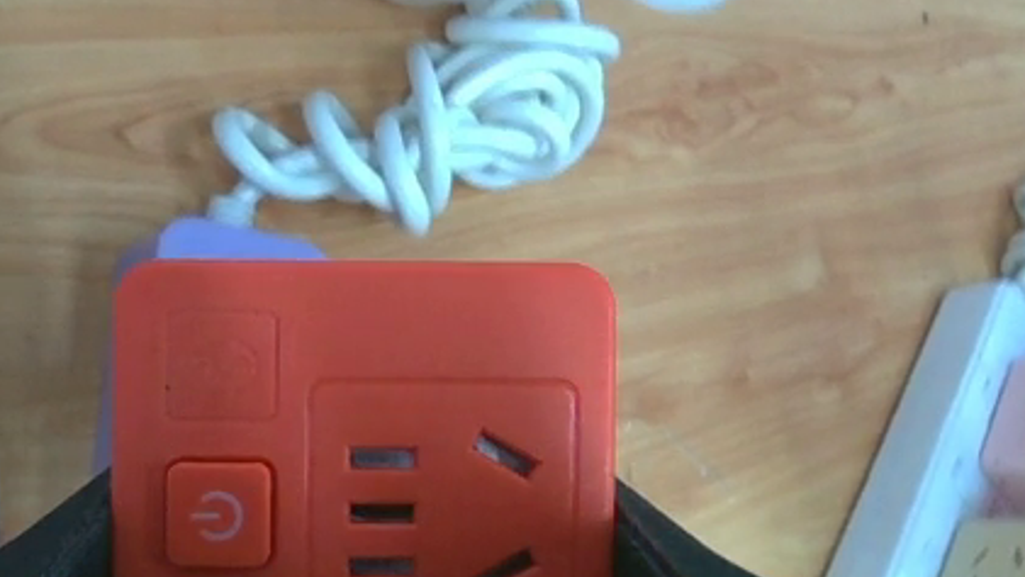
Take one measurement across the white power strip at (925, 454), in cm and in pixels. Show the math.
Real size ≈ 4.0 cm
Endpoints: (885, 439), (984, 478)
Size in pixels = √((984 − 885)² + (478 − 439)²) = 106 px
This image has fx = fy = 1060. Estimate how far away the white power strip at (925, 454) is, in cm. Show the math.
Depth = focal length × real size / size in pixels = 1060 × 4.0 / 106 = 40.0 cm
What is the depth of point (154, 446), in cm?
12.1
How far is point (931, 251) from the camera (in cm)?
48.1
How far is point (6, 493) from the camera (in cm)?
25.4
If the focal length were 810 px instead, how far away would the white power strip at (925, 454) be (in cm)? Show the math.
Depth = focal length × real size / size in pixels = 810 × 4.0 / 106 = 30.6 cm
